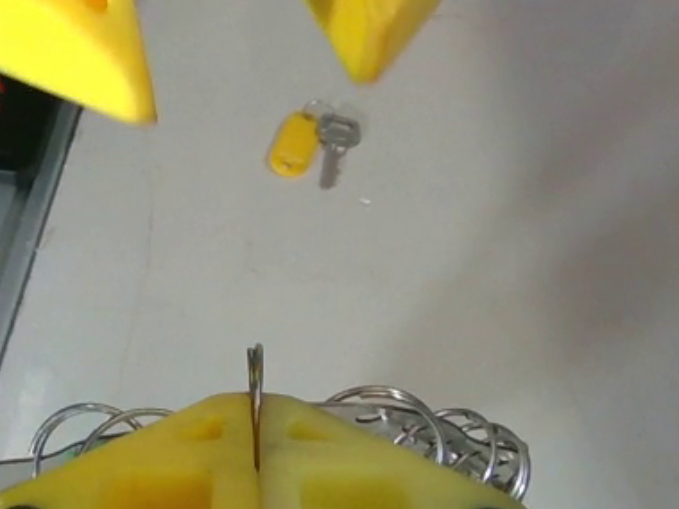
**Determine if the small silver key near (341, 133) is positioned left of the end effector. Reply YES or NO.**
NO.

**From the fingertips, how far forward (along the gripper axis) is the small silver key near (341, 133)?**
About 0.300m.

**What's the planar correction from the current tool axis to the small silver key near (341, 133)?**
0.049m right; 0.084m down.

